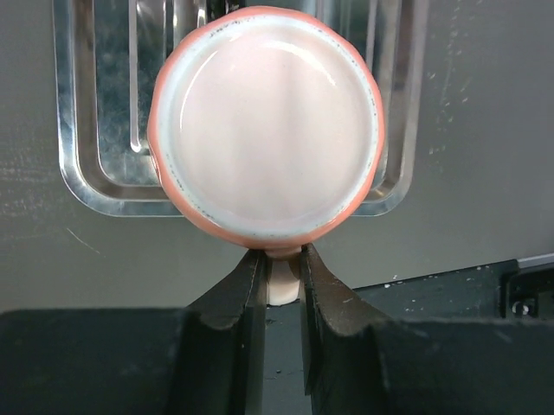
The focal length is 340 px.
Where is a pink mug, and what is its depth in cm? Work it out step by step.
Location: (266, 124)
Edges: (155, 87), (376, 166)
Span in the image = √((376 − 155)² + (166 − 87)²) = 235 px
True span ≈ 7.5 cm
Distance from the camera = focal length × true span ÷ span in the image = 340 × 7.5 ÷ 235 = 10.9 cm
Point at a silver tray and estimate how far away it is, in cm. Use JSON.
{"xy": [114, 43], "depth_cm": 21.8}
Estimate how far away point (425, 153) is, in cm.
29.5
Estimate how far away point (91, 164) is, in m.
0.222
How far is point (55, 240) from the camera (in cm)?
22.7
